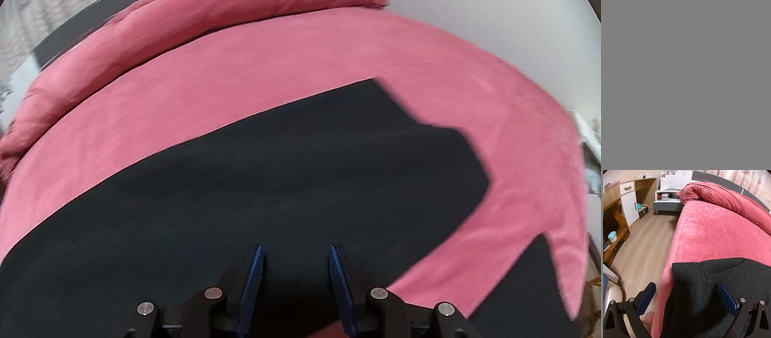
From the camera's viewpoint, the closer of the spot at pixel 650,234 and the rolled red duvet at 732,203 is the rolled red duvet at 732,203.
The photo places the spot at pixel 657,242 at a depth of 0.81 m.
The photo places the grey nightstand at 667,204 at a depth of 1.01 m.
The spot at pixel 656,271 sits 0.61 m from the camera.
